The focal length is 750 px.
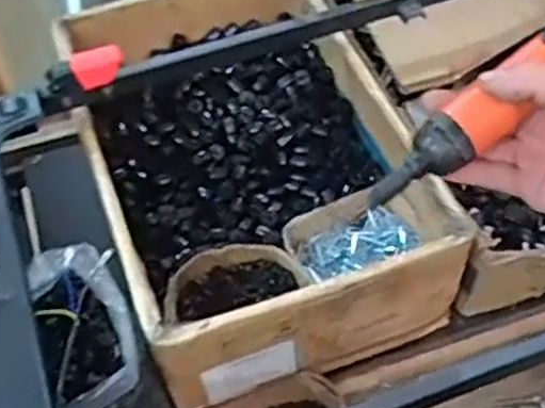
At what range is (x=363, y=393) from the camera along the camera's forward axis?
878 mm

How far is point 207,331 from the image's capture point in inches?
28.09

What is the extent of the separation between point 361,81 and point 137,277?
38.7 centimetres

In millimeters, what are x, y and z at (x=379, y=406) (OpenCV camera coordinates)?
(87, 166, 611)

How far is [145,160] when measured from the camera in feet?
3.294

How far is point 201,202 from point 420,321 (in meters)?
0.323

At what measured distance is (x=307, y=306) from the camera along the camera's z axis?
0.749 m

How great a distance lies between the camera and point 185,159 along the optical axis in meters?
1.007

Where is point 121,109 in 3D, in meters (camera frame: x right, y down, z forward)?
(-0.210, -0.132, 1.050)

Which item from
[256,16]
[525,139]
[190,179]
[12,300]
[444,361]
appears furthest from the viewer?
[256,16]

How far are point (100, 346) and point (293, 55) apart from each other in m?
0.534

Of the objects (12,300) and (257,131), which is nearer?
(12,300)

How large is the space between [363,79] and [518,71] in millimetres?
460

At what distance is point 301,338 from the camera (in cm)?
77.3

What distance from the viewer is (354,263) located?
91.1cm

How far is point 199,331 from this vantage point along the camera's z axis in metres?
0.710

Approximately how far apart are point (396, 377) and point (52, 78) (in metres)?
0.521

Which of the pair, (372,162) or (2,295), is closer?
(2,295)

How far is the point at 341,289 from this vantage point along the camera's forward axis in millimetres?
745

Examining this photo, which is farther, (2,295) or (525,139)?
(2,295)

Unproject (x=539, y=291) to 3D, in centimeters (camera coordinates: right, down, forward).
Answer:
(31.0, 10.2, 86.8)

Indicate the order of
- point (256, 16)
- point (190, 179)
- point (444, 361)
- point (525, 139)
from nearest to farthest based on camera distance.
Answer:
point (525, 139) → point (444, 361) → point (190, 179) → point (256, 16)

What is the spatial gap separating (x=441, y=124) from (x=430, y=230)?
0.370 m
